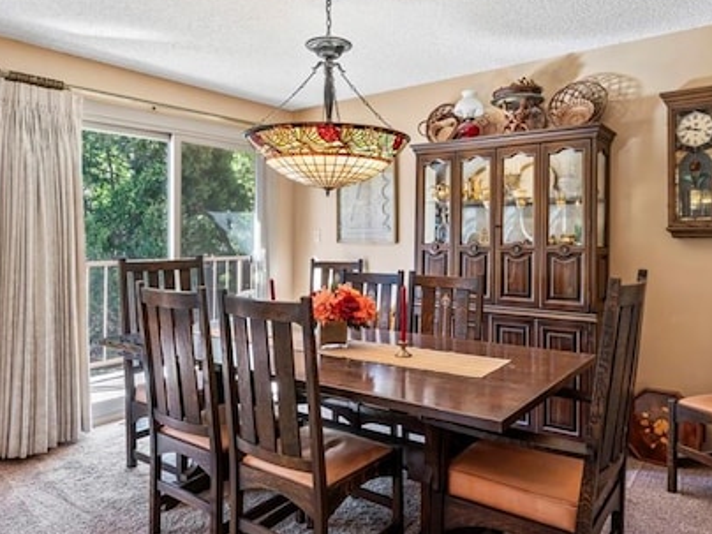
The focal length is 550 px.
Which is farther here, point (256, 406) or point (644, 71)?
point (644, 71)

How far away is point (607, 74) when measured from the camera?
3.29 meters

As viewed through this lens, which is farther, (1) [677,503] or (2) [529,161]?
(2) [529,161]

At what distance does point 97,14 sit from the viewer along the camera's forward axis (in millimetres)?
2897

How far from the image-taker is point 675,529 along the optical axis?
2.38 m

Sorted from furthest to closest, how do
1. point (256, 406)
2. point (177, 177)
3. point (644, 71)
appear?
point (177, 177), point (644, 71), point (256, 406)

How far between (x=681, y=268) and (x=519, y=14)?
1707 mm

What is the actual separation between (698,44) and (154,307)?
3.16m

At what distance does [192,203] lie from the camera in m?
4.46

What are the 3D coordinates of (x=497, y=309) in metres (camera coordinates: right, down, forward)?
(0.89, 0.26, 3.42)

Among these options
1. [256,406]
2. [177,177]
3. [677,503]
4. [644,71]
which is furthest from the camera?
[177,177]

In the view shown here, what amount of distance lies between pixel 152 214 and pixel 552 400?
10.2 feet

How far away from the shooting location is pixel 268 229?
4901 millimetres

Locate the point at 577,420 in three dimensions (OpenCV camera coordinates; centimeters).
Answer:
(126, 87, 313)

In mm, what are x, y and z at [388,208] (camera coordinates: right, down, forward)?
(269, -477, 4430)

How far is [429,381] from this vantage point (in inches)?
79.9

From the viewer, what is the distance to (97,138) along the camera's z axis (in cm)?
390

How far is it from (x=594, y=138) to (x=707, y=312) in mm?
1167

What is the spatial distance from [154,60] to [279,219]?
5.86 ft

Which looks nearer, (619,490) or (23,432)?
(619,490)

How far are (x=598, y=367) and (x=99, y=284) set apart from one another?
11.5ft

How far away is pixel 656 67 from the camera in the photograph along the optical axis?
3.10 m

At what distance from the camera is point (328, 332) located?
8.44ft
